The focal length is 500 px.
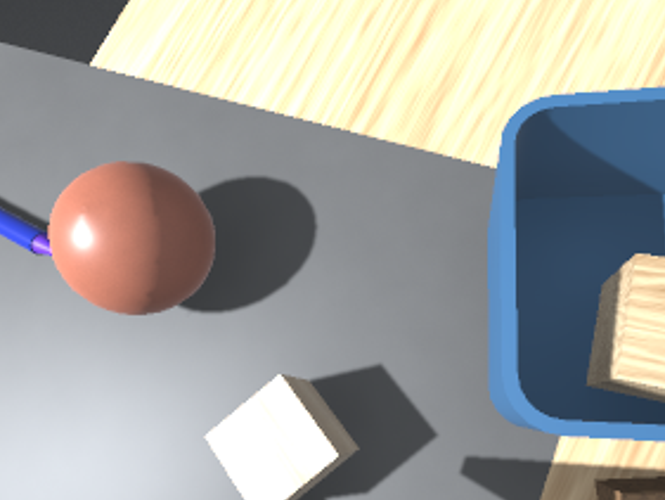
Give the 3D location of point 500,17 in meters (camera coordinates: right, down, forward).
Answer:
(0.083, -0.112, 0.259)

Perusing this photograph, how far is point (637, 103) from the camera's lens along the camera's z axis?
15.4cm

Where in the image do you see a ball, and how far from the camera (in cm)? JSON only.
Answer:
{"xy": [131, 238], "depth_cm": 19.8}

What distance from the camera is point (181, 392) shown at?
23.8 cm

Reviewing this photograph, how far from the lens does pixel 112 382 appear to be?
0.815 feet

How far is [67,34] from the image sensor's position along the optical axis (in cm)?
159.8

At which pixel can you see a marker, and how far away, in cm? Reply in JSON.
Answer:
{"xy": [1, 221], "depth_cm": 27.9}

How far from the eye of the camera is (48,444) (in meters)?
0.246

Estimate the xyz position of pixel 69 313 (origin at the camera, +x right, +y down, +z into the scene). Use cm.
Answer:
(-13.6, 3.5, 26.7)

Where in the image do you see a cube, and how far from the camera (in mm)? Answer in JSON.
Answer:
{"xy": [280, 444], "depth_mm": 181}

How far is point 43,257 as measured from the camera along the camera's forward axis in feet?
0.925

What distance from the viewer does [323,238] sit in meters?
0.245

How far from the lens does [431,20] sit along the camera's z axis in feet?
0.880
